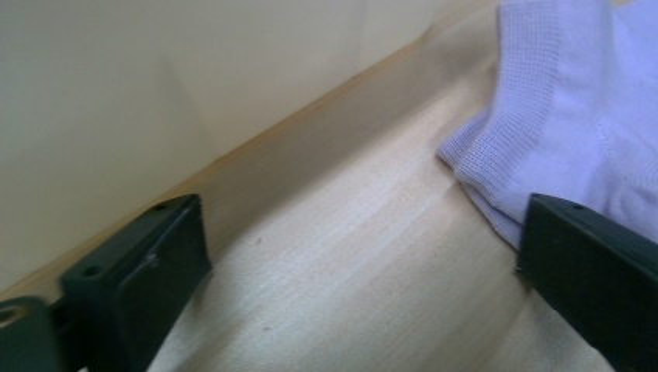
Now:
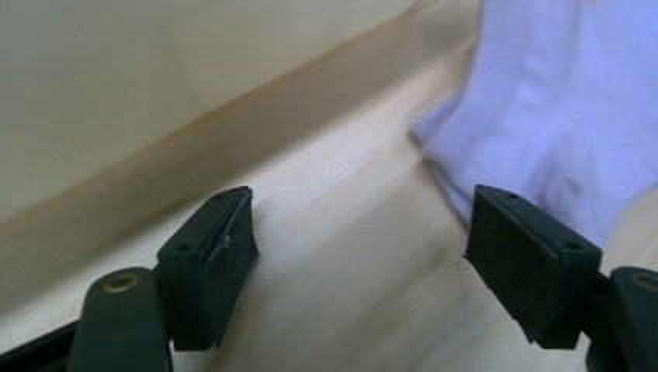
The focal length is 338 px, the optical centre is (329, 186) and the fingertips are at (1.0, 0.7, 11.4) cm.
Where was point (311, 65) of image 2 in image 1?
[326, 100]
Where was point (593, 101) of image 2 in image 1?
[648, 99]
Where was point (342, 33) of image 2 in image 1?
[355, 64]
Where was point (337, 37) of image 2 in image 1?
[351, 69]
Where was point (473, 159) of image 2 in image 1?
[515, 176]
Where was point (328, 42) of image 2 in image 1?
[341, 74]
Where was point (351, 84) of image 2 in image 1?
[370, 115]
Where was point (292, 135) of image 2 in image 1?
[312, 172]
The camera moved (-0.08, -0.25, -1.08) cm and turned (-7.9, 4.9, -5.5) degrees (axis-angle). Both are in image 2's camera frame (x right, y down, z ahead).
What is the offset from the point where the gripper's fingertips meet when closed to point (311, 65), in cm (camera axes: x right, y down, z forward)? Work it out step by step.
In image 1: (326, 100)
Lens distortion: small
Corrected for the turn = (326, 100) rotated by (7.9, -4.9, 5.5) degrees = (307, 47)
Parallax in y = 47 - 65 = -18 px
Pixels from centre = 47 - 186 = -139 px
Depth = (focal length * move down - pixels from centre * move ahead) / parallax = (338 * (-0.25) - (-139) * (-1.08)) / (-18) = (-84.5 - 150.12) / (-18) = -234.62 / (-18) = 13.0 cm
Right of the camera = (x - centre x) * depth / focal length = (311 - 329) * 13.0 / 338 = -0.7 cm
Down from the camera = (y - centre y) * depth / focal length = (65 - 186) * 13.0 / 338 = -4.7 cm
From the fingertips = (right, down, depth) - fingertips = (-0.7, -4.7, 13.0) - (1.0, 0.7, 11.4) = (-1.7, -5.4, 1.6) cm
Would the fingertips close on that exact spot? no
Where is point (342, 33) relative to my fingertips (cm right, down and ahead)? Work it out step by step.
In image 1: (355, 64)
Lens distortion: small
Corrected for the turn = (355, 64) rotated by (7.9, -4.9, 5.5) degrees = (341, 11)
Parallax in y = 11 - 33 = -22 px
Pixels from centre = 11 - 186 = -175 px
Depth = (focal length * move down - pixels from centre * move ahead) / parallax = (338 * (-0.25) - (-175) * (-1.08)) / (-22) = (-84.5 - 189) / (-22) = -273.5 / (-22) = 12.4 cm
Right of the camera = (x - centre x) * depth / focal length = (342 - 329) * 12.4 / 338 = 0.5 cm
Down from the camera = (y - centre y) * depth / focal length = (33 - 186) * 12.4 / 338 = -5.6 cm
From the fingertips = (right, down, depth) - fingertips = (0.5, -5.6, 12.4) - (1.0, 0.7, 11.4) = (-0.5, -6.3, 1.0) cm
Would the fingertips close on that exact spot? no
